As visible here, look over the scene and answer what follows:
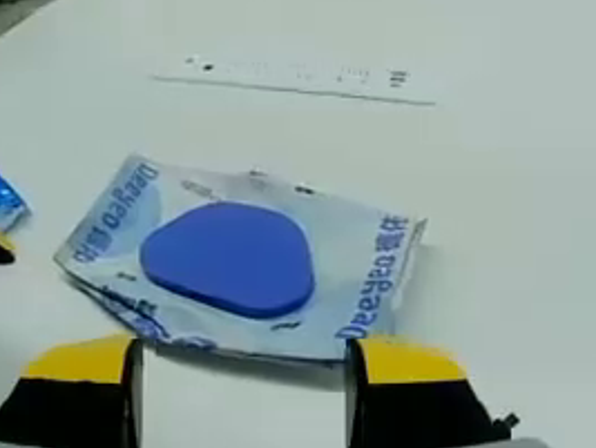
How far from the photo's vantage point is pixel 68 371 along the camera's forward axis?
0.085 m

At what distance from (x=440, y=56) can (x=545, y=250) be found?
0.240 meters

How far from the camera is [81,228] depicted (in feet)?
0.958

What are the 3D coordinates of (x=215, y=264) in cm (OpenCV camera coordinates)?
(-4.8, 2.4, 27.3)

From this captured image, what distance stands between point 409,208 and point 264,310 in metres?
0.120

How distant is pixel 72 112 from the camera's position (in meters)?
0.447

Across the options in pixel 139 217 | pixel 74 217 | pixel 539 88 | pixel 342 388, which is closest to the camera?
pixel 342 388

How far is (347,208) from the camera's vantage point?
0.287 meters

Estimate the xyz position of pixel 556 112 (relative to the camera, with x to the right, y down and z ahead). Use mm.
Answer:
(220, -81, 345)

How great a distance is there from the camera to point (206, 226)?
29.4 cm

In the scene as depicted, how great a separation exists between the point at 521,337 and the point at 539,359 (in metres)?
0.017

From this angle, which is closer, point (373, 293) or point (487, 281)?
point (373, 293)

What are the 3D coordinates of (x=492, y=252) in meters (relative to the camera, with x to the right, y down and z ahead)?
(0.119, 0.022, 0.271)

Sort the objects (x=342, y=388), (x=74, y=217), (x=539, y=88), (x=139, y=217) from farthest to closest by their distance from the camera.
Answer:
(x=539, y=88) → (x=74, y=217) → (x=139, y=217) → (x=342, y=388)

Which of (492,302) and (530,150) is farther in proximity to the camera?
(530,150)

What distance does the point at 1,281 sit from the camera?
296mm

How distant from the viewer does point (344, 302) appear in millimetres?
241

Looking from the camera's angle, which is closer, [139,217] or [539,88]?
[139,217]

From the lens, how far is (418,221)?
267 millimetres

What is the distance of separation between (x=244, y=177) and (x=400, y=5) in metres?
0.343

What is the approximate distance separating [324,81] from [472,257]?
228 millimetres

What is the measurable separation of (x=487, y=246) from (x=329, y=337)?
0.119m

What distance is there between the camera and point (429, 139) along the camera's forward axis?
0.347 m
